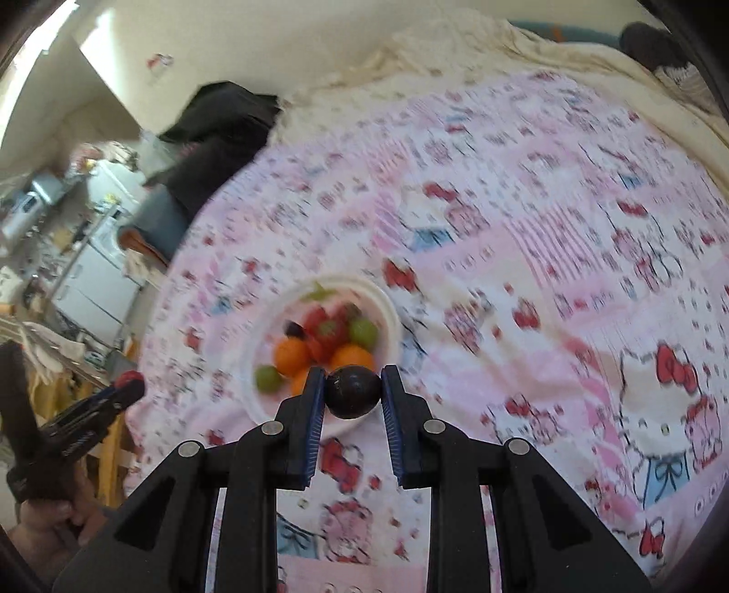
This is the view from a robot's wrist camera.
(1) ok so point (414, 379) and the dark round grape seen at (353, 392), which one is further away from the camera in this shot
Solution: point (414, 379)
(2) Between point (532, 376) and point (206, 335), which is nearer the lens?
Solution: point (532, 376)
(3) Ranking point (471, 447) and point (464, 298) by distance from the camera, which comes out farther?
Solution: point (464, 298)
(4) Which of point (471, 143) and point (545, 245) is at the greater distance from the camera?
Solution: point (471, 143)
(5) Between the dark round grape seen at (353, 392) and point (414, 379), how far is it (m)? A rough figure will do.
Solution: 0.14
